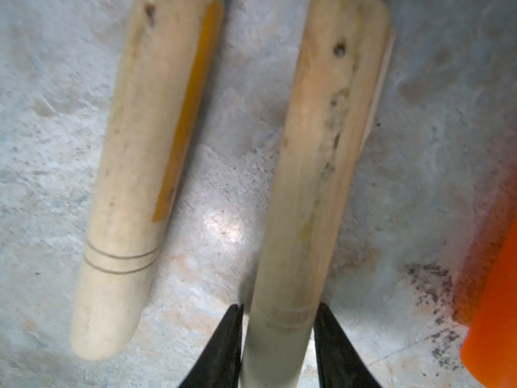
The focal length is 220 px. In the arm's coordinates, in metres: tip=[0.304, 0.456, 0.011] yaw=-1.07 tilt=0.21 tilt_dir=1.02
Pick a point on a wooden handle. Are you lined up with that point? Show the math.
Wooden handle: pixel (172, 31)
Where the gripper would land: (276, 310)
Gap right in the picture ~ -0.024 m
Gap up in the picture ~ 0.095 m
Picture right, in the arm's axes = (cos(yaw), sin(yaw)) = (cos(-1.07), sin(-1.07)) = (0.480, -0.877)
Picture up, in the arm's axes = (-sin(yaw), cos(yaw)) = (0.877, 0.480)
Move = gap right * picture right + gap up * picture up = -0.024 * (0.480, -0.877) + 0.095 * (0.877, 0.480) = (0.072, 0.067) m
Target = tip + move = (0.304, 0.456) + (0.072, 0.067) = (0.376, 0.523) m
Length of the move = sqrt(0.072**2 + 0.067**2) = 0.098 m
Lined up (within 0.02 m)? 0.098 >= 0.02, so no
